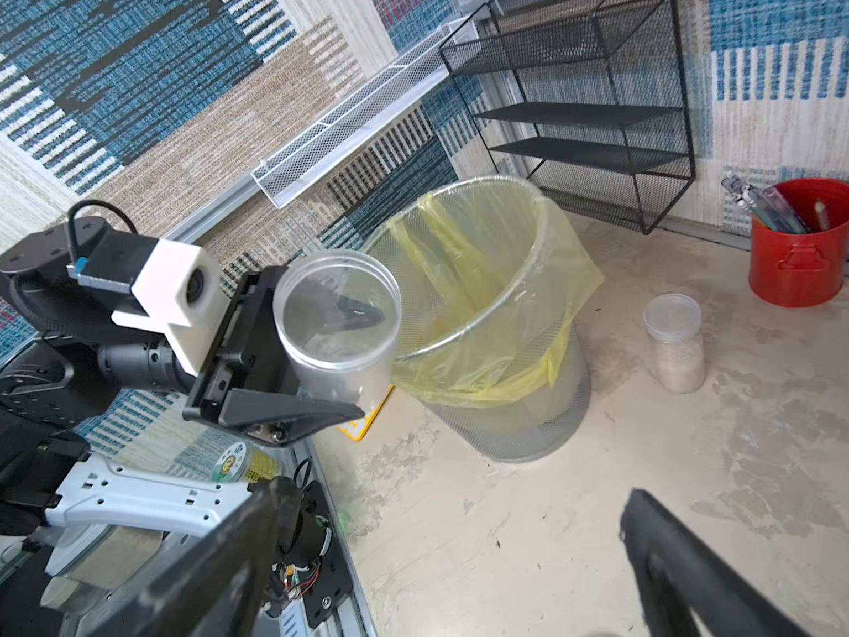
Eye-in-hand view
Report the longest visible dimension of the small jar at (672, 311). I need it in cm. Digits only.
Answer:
12.5
